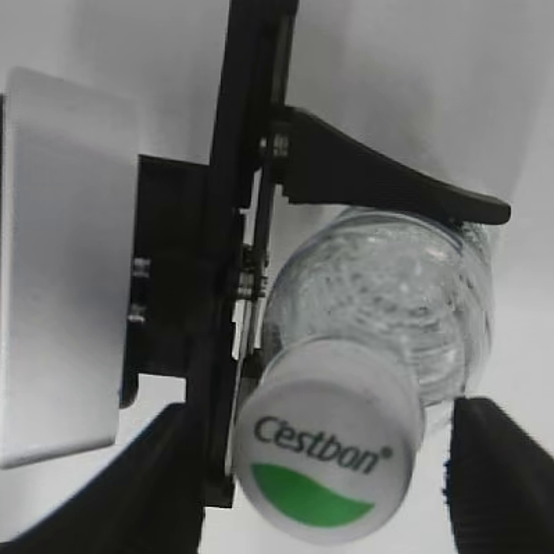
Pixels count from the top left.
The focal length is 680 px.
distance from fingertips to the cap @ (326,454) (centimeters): 1.0
